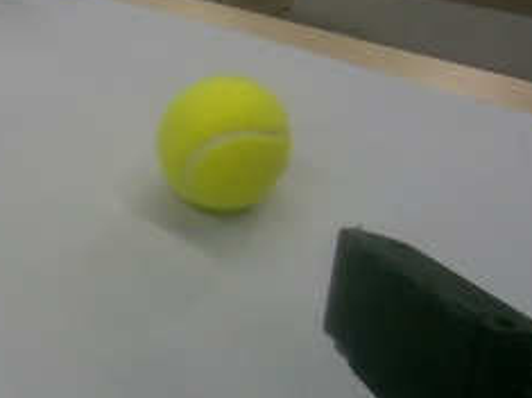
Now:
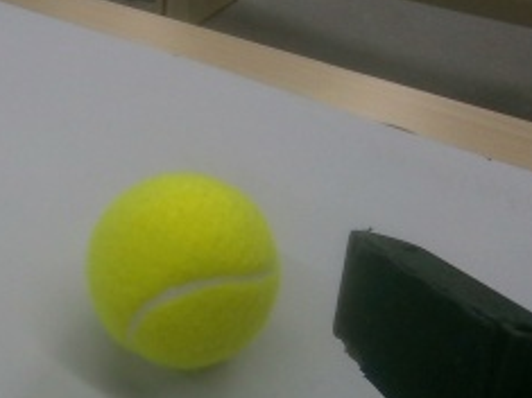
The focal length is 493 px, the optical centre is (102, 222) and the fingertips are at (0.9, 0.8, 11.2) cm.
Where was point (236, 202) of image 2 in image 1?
[262, 88]
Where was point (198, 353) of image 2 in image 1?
[231, 186]
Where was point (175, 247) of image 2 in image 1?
[218, 111]
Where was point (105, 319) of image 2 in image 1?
[167, 173]
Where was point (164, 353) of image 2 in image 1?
[208, 188]
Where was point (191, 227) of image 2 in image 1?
[229, 100]
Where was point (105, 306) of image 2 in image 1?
[168, 160]
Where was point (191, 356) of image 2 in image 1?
[226, 188]
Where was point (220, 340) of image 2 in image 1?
[247, 176]
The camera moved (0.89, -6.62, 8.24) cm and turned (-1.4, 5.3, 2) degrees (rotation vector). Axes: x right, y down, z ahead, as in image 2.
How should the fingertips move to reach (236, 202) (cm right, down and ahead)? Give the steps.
Match in image 1: (262, 88)
Lens distortion: small
With the camera's turn undone = (262, 88) rotated by (1.4, -5.3, -2) degrees = (209, 74)
Shift in y = 74 − 202 = -128 px
Pixels from centre = 74 − 222 = -148 px
Depth = (focal length × move down − pixels from centre × move ahead) ÷ shift = (493 × (-6.62) − (-148) × 8.24) ÷ (-128) = (-3263.66 − (-1219.52)) ÷ (-128) = -2044.14 ÷ (-128) = 16.0 cm
Right of the camera = (x − centre x) × depth ÷ focal length = (236 − 102) × 16.0 ÷ 493 = 4.3 cm
Down from the camera = (y − centre y) × depth ÷ focal length = (202 − 222) × 16.0 ÷ 493 = -0.6 cm
Offset = (right, down, depth) − fingertips = (4.3, -0.6, 16.0) − (0.9, 0.8, 11.2) = (3.4, -1.4, 4.8) cm
Between the fingers? no
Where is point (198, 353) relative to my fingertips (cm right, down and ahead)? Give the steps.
Match in image 1: (231, 186)
Lens distortion: small
With the camera's turn undone = (231, 186) rotated by (1.4, -5.3, -2) degrees = (182, 171)
Shift in y = 171 − 353 = -182 px
Pixels from centre = 171 − 222 = -51 px
Depth = (focal length × move down − pixels from centre × move ahead) ÷ shift = (493 × (-6.62) − (-51) × 8.24) ÷ (-182) = (-3263.66 − (-420.24)) ÷ (-182) = -2843.42 ÷ (-182) = 15.6 cm
Right of the camera = (x − centre x) × depth ÷ focal length = (198 − 102) × 15.6 ÷ 493 = 3.0 cm
Down from the camera = (y − centre y) × depth ÷ focal length = (353 − 222) × 15.6 ÷ 493 = 4.1 cm
Offset = (right, down, depth) − fingertips = (3.0, 4.1, 15.6) − (0.9, 0.8, 11.2) = (2.1, 3.3, 4.4) cm
Between the fingers? no
